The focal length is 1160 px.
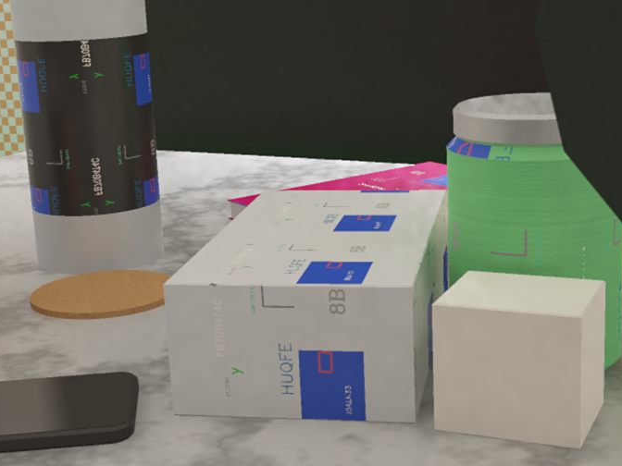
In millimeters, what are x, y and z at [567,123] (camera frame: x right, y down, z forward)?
(46, -20, 209)

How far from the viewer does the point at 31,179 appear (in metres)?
0.79

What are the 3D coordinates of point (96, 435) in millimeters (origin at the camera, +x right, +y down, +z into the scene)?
(-93, 88, 506)

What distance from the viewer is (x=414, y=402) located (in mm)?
512

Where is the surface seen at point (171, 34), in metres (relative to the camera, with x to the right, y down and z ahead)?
(-0.155, -0.222, 1.299)

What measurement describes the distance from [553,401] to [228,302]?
14.7 cm

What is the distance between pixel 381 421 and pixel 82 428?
0.430 feet

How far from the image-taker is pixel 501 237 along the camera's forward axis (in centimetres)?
53.4

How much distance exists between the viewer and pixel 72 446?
506 millimetres

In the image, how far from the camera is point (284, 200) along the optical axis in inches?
26.70

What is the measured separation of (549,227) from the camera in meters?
0.53

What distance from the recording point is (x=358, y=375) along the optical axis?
51.4cm

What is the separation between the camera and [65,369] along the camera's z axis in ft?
1.98

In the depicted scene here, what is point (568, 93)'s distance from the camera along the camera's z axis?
207mm
